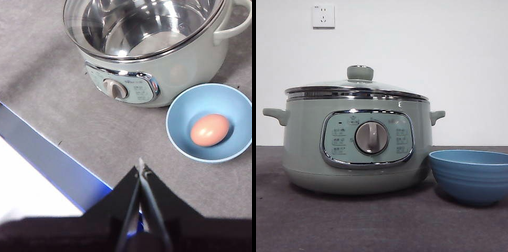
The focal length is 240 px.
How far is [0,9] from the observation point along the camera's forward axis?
2.363ft

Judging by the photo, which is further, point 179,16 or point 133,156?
point 179,16

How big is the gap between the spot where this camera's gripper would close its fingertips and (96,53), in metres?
0.229

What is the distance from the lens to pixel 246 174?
0.326 metres

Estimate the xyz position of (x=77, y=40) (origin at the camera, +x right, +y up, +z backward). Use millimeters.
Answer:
(-70, 125, -350)

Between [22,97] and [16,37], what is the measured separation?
0.205 m

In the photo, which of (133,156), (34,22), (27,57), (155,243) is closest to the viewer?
(155,243)

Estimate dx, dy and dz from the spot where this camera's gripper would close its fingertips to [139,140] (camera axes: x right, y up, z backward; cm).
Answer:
(1.4, 0.1, -26.8)

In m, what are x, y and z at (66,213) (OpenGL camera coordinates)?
(-0.097, -0.144, -0.398)

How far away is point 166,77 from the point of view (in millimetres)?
321

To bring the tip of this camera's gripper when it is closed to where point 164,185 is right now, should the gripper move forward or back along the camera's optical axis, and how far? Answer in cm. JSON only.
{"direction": "back", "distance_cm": 3.0}

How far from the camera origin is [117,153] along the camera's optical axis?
403 mm

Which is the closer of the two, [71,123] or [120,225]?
[120,225]

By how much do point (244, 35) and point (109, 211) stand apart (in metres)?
0.452

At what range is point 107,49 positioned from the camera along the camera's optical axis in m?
0.421

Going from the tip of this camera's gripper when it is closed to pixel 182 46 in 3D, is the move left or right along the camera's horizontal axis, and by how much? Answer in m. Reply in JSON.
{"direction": "right", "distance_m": 0.061}

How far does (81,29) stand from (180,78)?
174 millimetres

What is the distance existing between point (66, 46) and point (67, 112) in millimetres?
181

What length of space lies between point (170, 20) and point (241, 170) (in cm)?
29.4

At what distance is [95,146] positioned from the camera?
0.422 metres

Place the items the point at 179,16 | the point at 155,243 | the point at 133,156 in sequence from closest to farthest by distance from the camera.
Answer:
the point at 155,243 < the point at 133,156 < the point at 179,16

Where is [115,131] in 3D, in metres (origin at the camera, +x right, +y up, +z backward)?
(-0.018, -0.011, -0.422)

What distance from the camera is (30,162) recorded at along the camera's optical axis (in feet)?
1.514

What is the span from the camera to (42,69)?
550mm

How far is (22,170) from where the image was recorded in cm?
45.9

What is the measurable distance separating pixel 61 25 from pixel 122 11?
0.230 m

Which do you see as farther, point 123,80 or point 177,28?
point 177,28
